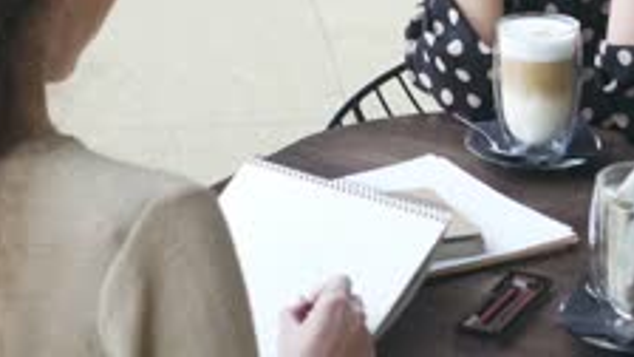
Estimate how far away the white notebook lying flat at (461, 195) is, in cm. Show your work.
Endpoints: (345, 176), (577, 241)
Real size ≈ 22.7 cm
Apparent size = √((577 − 345)² + (241 − 176)²) = 241 px
Focal length ≈ 2110 px
Depth = focal length × real size / apparent size = 2110 × 22.7 / 241 = 198.7 cm
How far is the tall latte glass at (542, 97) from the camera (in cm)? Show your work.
Endpoints: (536, 13), (536, 161)
Real size ≈ 14.4 cm
Apparent size = 161 − 13 = 148 px
Depth = focal length × real size / apparent size = 2110 × 14.4 / 148 = 205.3 cm
